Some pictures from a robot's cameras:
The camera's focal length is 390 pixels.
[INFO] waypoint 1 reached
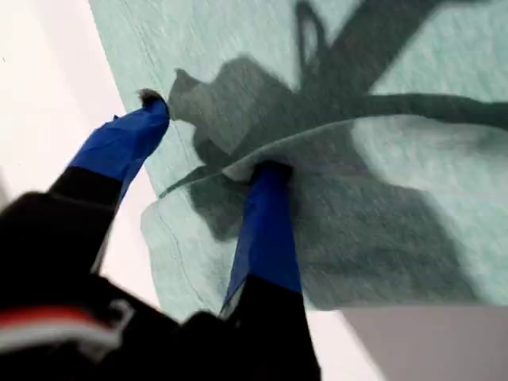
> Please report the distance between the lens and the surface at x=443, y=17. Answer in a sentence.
It's 9.9 centimetres away.
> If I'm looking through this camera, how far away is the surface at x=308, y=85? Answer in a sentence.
It's 12.2 centimetres away.
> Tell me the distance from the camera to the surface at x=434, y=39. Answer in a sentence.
The depth is 9.8 centimetres.
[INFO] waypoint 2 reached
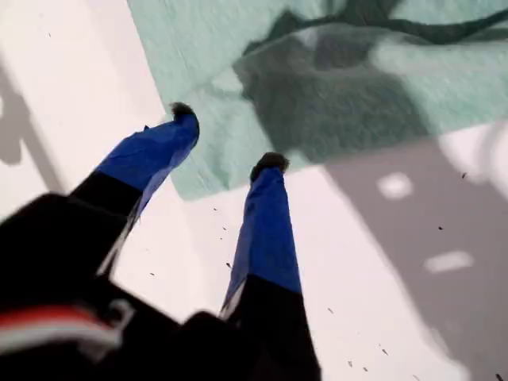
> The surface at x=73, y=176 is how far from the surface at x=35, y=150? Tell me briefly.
Around 5.0 centimetres.
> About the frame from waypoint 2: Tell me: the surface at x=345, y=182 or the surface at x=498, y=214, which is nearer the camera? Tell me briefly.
Closer: the surface at x=498, y=214
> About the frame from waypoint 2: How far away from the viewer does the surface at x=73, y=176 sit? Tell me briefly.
Somewhere near 34.0 centimetres.
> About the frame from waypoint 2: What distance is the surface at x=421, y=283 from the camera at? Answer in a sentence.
It's roughly 18.7 centimetres from the lens.
